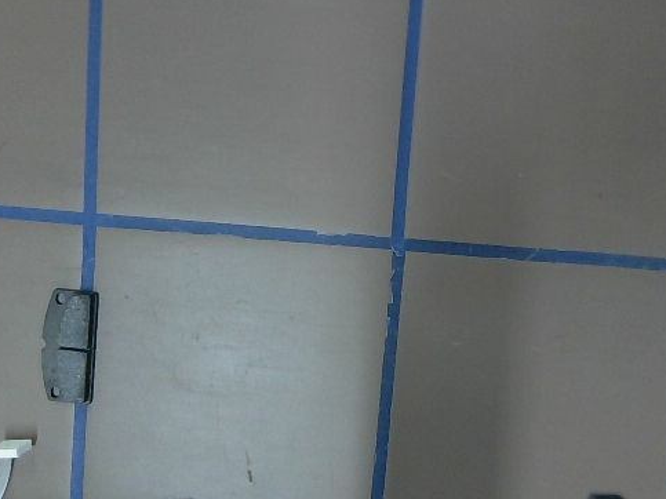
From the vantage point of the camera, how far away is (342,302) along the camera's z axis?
0.498 meters

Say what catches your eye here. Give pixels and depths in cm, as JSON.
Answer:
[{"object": "block", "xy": [72, 346], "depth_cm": 49.6}]

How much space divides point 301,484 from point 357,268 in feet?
0.590

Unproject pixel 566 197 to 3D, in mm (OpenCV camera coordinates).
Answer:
(178, -39, 490)

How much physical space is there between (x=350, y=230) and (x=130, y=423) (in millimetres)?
234

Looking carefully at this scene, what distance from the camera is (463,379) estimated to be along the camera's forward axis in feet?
1.633

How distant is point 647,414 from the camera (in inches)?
19.52

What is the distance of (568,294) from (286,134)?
0.821ft

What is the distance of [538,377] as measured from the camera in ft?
1.628

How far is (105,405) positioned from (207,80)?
0.877ft

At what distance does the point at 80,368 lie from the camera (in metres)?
0.496

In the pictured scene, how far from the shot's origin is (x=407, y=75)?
0.489 metres

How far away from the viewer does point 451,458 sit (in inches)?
19.71

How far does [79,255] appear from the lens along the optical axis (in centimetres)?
50.1

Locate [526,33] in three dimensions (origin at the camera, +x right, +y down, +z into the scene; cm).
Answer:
(14.4, -16.1, 48.6)
